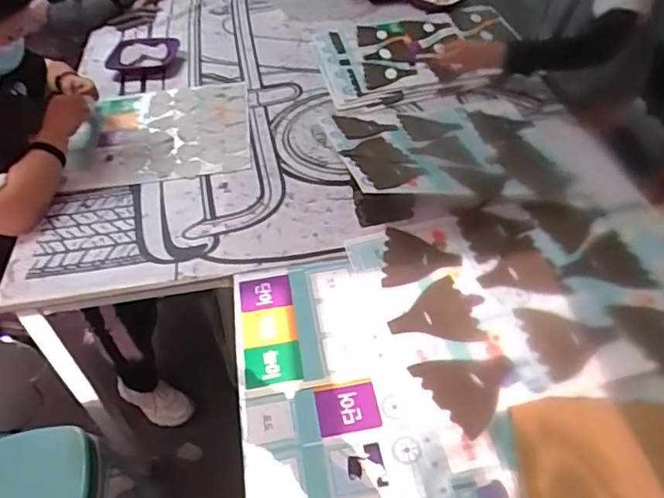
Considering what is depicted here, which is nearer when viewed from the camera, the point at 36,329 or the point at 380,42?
the point at 36,329

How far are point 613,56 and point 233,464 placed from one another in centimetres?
147.5

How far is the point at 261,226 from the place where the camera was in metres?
1.10

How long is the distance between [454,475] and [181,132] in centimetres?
105.4

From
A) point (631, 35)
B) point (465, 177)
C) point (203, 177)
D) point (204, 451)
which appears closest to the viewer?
point (465, 177)

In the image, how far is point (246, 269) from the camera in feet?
3.29

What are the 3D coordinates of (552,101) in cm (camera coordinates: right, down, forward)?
(56.0, -37.5, 143.1)

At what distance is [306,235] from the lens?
106.7cm

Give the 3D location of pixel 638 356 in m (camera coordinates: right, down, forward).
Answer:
(0.436, 0.154, 0.802)

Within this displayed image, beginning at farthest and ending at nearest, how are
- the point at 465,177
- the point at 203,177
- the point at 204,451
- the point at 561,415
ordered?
the point at 204,451 > the point at 203,177 > the point at 465,177 > the point at 561,415

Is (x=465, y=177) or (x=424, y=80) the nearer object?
(x=465, y=177)

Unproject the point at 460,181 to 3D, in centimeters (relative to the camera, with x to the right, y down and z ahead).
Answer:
(25.3, -13.4, 111.3)

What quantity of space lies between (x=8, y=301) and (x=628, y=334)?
1.02 meters

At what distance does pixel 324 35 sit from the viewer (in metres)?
1.88

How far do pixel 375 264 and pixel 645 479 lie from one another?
0.50m

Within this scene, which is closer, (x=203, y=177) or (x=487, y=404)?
(x=487, y=404)

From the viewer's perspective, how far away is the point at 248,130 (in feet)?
4.61

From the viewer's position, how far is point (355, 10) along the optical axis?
1.97m

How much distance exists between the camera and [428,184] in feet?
3.46

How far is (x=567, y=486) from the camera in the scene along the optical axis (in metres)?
0.68

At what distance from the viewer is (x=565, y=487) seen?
2.228ft

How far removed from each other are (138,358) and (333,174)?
0.73 meters

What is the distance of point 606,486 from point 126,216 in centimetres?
95.4
